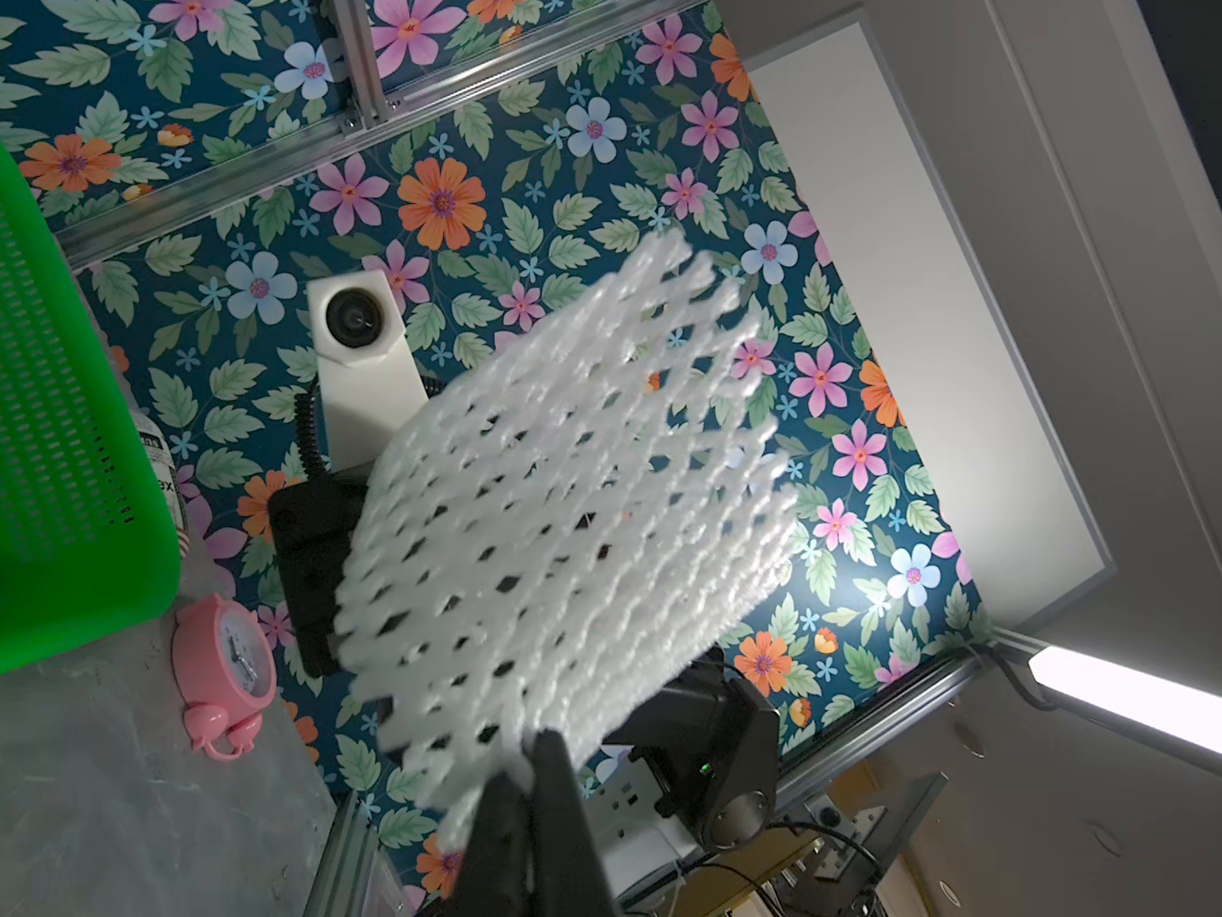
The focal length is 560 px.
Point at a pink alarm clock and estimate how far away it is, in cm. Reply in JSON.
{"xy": [225, 666], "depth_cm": 52.5}
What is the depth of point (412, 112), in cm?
73.3
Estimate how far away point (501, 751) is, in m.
0.089
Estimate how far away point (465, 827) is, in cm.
9.1
